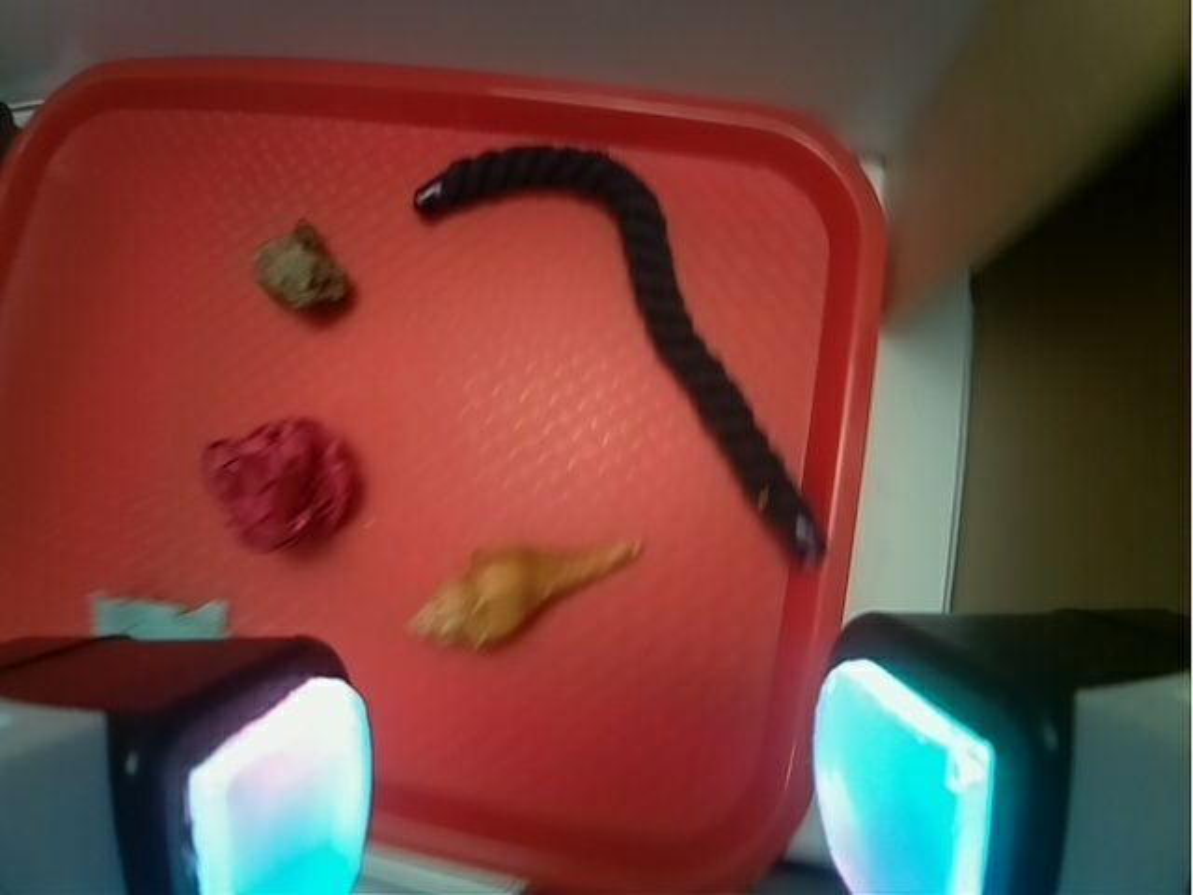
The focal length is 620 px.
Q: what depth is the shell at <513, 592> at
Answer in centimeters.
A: 21.1 centimeters
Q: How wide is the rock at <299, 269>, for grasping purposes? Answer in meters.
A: 0.029 meters
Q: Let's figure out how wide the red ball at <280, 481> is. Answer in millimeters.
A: 50 millimeters
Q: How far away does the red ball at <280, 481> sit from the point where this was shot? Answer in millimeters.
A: 207 millimeters
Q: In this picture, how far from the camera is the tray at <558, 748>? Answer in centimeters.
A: 22.7 centimeters
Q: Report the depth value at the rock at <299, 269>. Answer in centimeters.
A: 22.7 centimeters
